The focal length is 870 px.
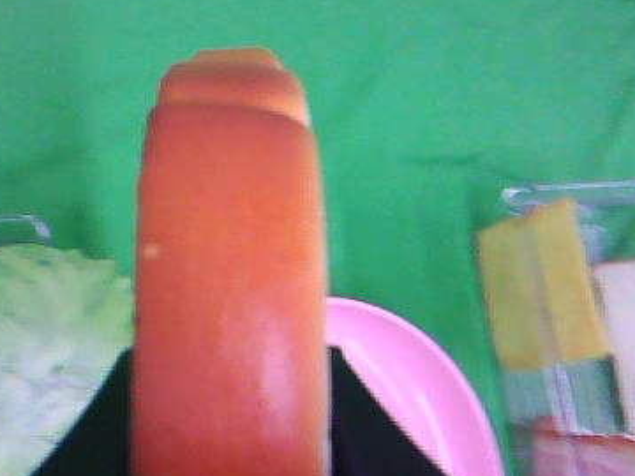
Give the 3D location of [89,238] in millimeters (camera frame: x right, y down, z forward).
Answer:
(-108, 1, 405)

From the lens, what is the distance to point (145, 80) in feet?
1.447

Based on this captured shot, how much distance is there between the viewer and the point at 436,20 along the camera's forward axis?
577 mm

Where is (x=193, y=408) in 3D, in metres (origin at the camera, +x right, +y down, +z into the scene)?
(-0.011, 0.015, 0.079)

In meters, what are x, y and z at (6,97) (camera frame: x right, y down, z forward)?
(-0.147, -0.066, 0.396)

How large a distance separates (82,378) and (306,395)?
0.270m

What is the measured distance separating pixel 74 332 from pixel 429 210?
0.262 metres

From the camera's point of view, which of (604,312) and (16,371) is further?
(604,312)

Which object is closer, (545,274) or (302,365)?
(302,365)

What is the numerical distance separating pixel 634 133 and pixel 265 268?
0.635m

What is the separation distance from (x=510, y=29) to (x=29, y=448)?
17.47 inches

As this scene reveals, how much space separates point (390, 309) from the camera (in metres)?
0.500

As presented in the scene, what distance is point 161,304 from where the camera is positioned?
81 mm

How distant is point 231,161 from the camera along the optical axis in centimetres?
8.5

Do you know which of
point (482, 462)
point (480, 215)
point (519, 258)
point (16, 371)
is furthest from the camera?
point (480, 215)

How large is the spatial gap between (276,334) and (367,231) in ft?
1.391

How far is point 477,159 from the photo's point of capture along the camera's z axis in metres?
0.568

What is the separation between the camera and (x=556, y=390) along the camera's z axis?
50.0 centimetres

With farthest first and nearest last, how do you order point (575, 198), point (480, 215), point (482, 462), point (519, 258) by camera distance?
point (575, 198)
point (480, 215)
point (519, 258)
point (482, 462)

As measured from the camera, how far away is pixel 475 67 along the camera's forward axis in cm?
58.7

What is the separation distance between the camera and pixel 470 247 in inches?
21.54

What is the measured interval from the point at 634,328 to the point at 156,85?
13.19 inches

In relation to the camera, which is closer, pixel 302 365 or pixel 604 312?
pixel 302 365
